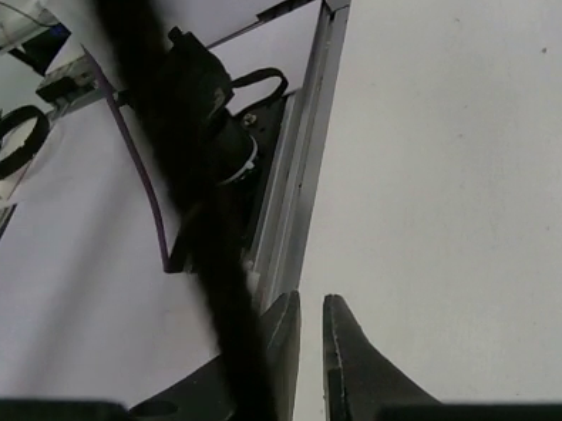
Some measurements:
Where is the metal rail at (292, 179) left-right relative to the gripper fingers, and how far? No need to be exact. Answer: Just about 0.04 m to the left.
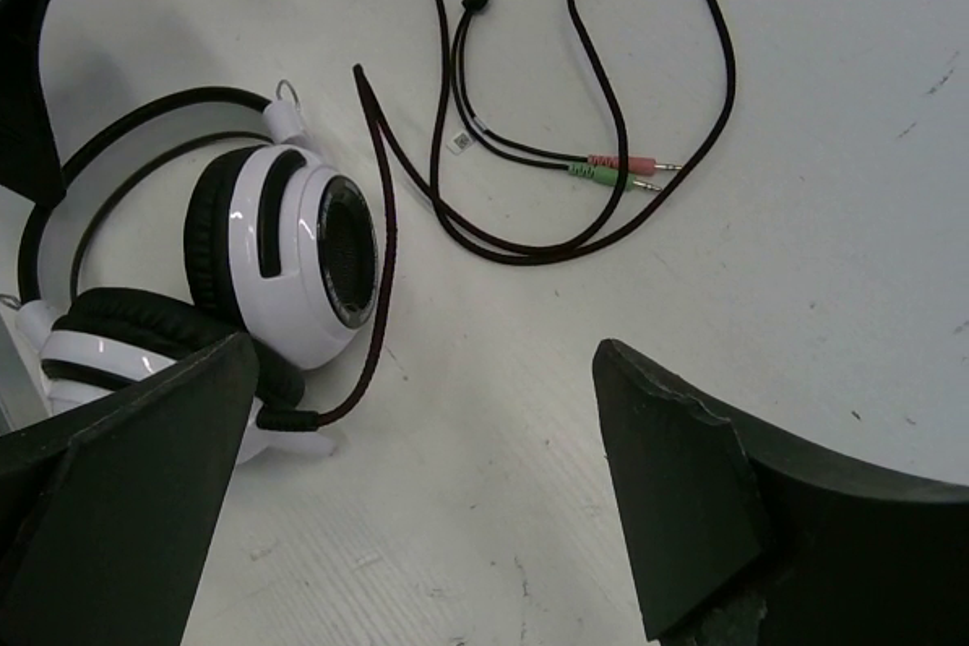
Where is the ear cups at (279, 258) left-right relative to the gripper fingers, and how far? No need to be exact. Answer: Just about 0.06 m to the left.
